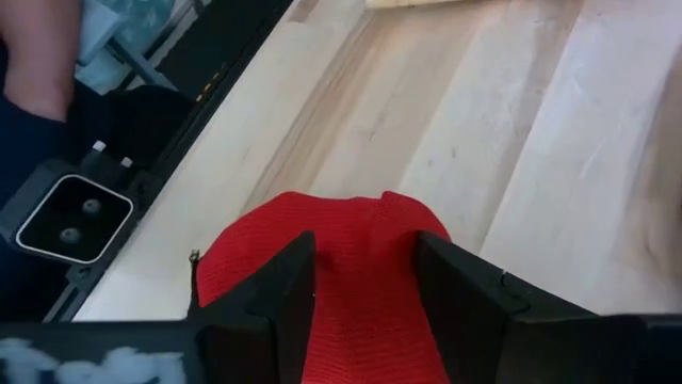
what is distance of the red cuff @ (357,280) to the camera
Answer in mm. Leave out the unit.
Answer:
107
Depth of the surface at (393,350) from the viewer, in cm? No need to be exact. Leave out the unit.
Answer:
10
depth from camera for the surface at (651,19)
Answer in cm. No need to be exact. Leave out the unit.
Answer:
16
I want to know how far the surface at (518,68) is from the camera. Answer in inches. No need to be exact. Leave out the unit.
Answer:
7
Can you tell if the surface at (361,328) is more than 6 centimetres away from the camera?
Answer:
Yes
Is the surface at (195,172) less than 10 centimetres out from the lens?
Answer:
No
